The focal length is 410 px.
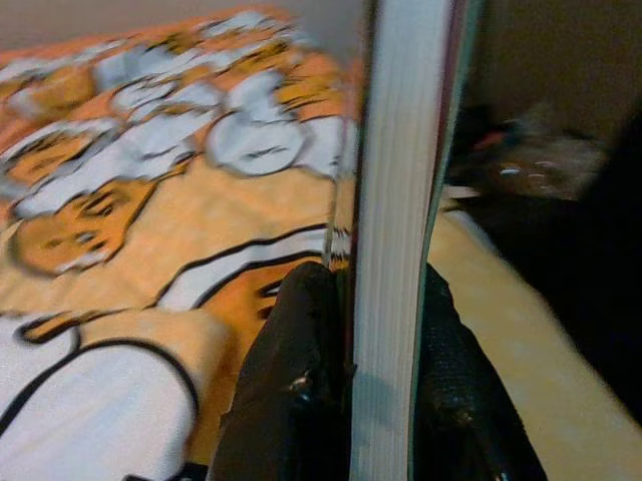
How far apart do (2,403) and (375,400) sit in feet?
0.803

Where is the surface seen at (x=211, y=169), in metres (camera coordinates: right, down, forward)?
(-0.111, -0.067, 0.408)

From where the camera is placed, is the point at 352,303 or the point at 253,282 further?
the point at 253,282

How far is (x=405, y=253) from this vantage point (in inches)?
2.39

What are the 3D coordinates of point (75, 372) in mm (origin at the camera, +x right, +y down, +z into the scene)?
(-137, 76, 225)

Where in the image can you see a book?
[400, 200]

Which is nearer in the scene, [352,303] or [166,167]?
[352,303]

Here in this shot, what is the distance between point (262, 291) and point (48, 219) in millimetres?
257

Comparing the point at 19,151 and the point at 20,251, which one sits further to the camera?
the point at 19,151

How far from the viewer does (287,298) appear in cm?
7.8

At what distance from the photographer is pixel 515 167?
0.889m

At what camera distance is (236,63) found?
0.700 m

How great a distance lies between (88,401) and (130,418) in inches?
1.14

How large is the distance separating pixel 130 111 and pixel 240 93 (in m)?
0.171

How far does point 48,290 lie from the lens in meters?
0.311

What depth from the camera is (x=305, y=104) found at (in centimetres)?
51.5

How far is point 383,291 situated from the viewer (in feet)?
0.203

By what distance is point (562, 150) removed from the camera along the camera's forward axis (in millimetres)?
873
